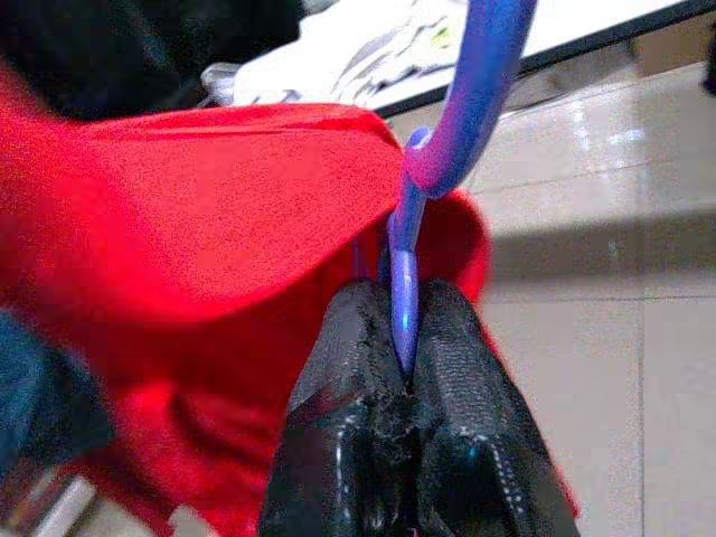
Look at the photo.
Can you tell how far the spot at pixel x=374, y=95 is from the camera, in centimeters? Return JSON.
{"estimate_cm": 71.6}
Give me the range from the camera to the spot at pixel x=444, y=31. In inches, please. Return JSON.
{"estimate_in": 26.8}
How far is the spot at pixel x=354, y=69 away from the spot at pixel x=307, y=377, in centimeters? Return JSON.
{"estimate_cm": 69.7}
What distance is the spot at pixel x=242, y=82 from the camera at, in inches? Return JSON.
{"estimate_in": 29.1}
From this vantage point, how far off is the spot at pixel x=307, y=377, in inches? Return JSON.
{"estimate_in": 2.6}
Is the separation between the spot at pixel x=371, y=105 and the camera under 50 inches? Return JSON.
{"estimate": true}
